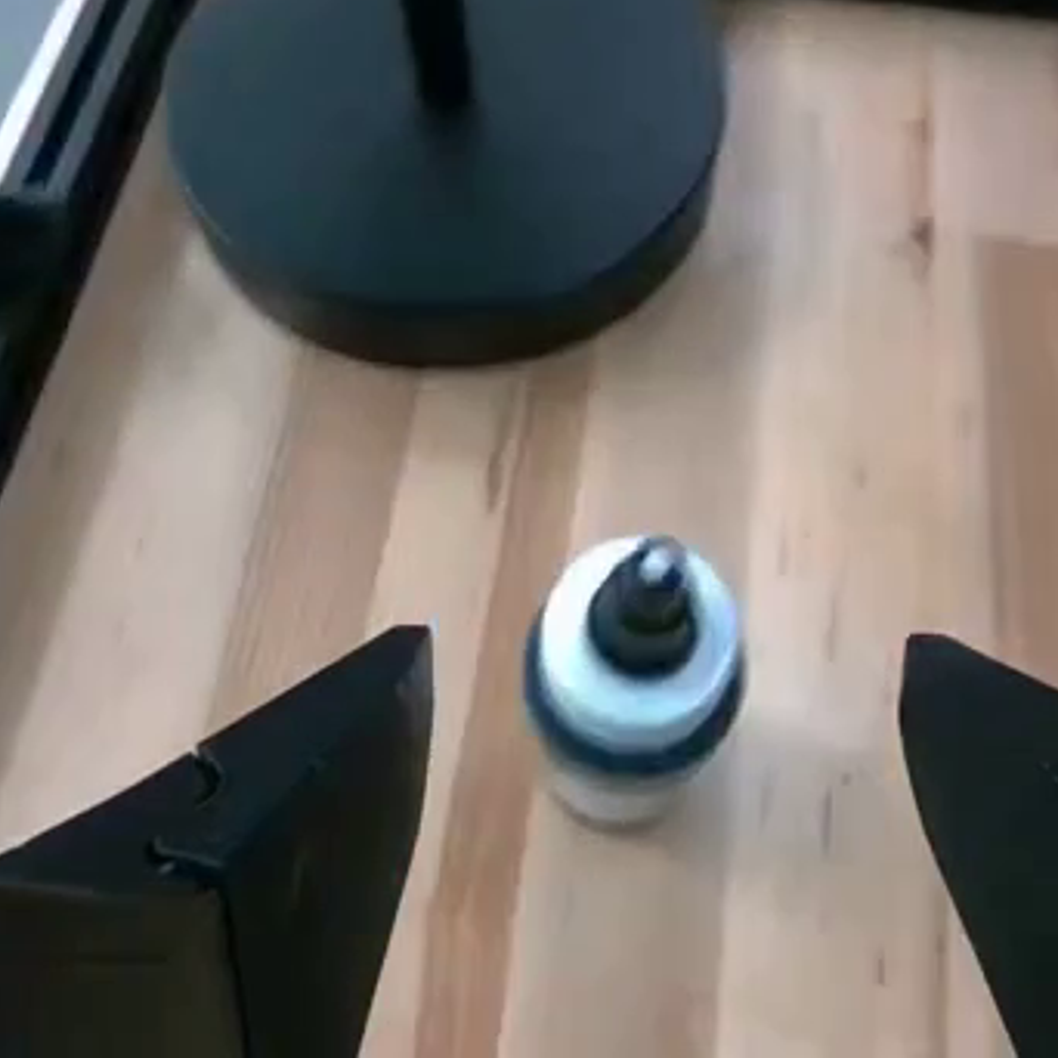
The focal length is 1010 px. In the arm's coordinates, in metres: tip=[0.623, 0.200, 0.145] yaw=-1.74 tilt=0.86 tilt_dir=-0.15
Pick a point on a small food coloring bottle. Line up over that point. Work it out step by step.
Small food coloring bottle: at (635, 682)
Spot straight below the gripper: (662, 876)
Gap right in the picture ≈ -0.005 m
Gap up in the picture ≈ 0.014 m
Picture right, in the arm's axes = (cos(yaw), sin(yaw)) = (cos(-1.74), sin(-1.74)) = (-0.168, -0.986)
Picture up, in the arm's axes = (-sin(yaw), cos(yaw)) = (0.986, -0.168)
Move = gap right × picture right + gap up × picture up = -0.005 × (-0.168, -0.986) + 0.014 × (0.986, -0.168) = (0.015, 0.003) m
Target = tip + move = (0.623, 0.200) + (0.015, 0.003) = (0.638, 0.203) m
Distance to move = √(0.015² + 0.003²) = 0.015 m
Lined up already (within 0.02 m)? 0.015 < 0.02, so yes
